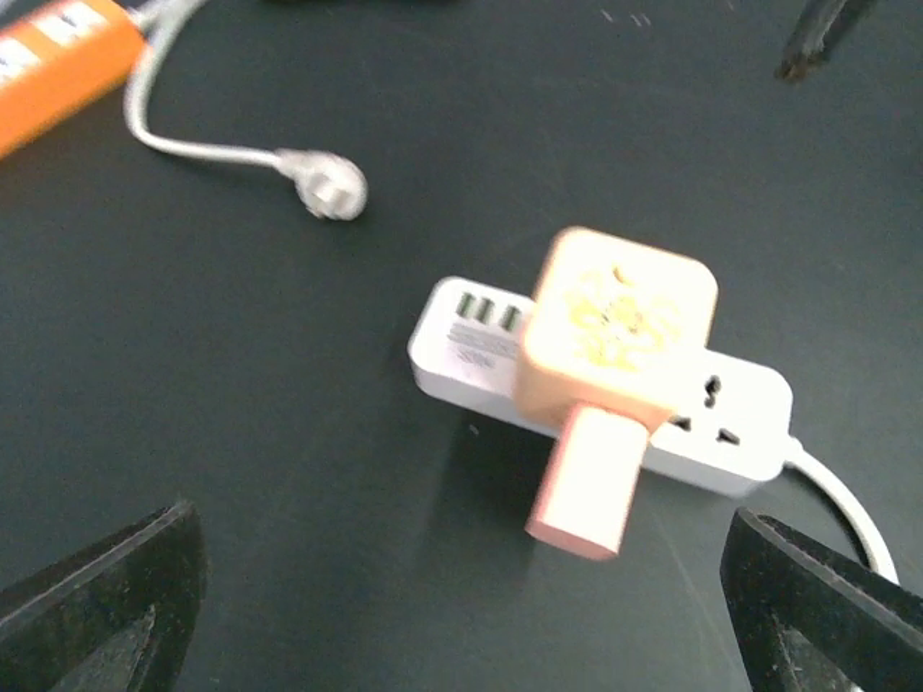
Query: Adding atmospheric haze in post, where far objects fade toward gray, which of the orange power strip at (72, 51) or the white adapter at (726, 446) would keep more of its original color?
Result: the white adapter
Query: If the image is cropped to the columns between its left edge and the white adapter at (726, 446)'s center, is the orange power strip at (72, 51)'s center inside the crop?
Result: yes
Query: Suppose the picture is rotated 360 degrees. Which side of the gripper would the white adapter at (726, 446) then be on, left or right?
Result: right
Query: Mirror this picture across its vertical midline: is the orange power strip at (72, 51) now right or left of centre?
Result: right
